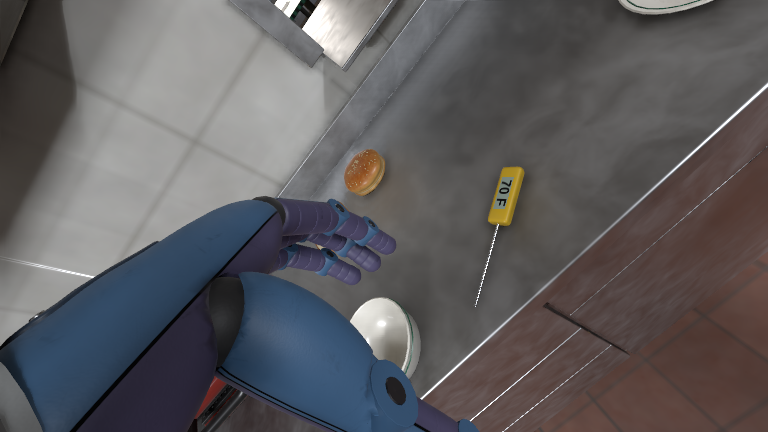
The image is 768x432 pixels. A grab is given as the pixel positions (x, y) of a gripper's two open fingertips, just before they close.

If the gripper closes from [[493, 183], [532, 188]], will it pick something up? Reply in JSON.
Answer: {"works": true}

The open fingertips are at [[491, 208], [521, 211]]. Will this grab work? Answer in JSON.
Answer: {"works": true}

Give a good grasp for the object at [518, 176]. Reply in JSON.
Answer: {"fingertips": [[486, 212], [522, 221]]}

